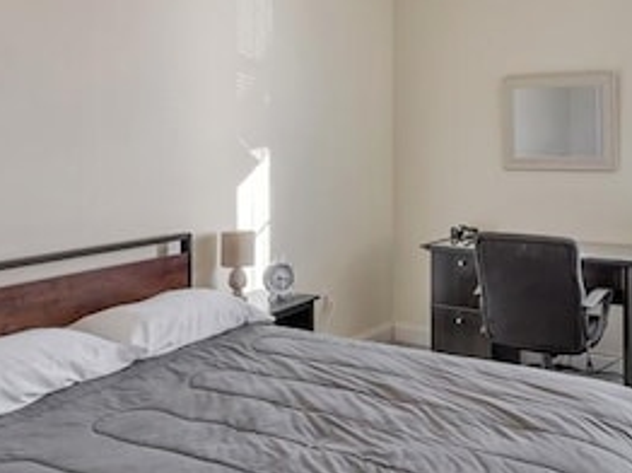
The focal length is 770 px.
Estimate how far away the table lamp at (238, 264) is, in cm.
353.2
